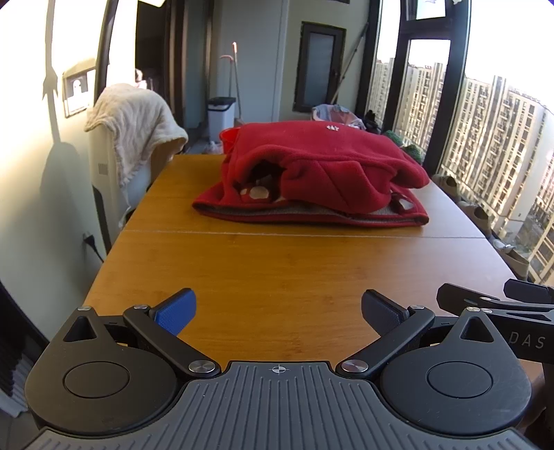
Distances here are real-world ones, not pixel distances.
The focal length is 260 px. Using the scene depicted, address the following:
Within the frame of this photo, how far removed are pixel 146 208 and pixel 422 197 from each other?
509mm

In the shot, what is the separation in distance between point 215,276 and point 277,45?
2559mm

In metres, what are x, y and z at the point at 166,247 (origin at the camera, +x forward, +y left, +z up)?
(0.295, 0.135, -0.024)

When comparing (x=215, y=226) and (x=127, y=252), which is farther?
(x=215, y=226)

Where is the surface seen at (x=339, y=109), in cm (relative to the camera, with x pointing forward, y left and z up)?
(227.1, -60.4, 114.0)

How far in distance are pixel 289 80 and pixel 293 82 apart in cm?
4.8

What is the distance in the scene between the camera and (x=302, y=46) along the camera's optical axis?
2098 millimetres

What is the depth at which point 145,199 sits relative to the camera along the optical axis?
0.38 metres

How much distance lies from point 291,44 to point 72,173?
7.896 ft

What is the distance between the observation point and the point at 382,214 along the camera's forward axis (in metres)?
0.36

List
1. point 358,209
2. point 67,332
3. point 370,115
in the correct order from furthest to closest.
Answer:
1. point 370,115
2. point 358,209
3. point 67,332

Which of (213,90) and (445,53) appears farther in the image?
(213,90)

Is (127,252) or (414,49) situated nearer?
(127,252)

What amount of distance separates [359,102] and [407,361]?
2.83 m

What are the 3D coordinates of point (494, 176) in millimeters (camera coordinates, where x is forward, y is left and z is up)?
(924, -1079, 257)

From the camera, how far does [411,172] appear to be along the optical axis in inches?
14.14

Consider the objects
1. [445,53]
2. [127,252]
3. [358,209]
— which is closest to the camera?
[127,252]

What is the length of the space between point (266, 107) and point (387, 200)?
243.4 centimetres

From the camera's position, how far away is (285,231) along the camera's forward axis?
339 mm

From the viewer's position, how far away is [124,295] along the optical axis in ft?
0.76

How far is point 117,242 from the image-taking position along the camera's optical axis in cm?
29.3

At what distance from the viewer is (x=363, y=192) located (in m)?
0.32

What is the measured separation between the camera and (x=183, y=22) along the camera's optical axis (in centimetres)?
119.6
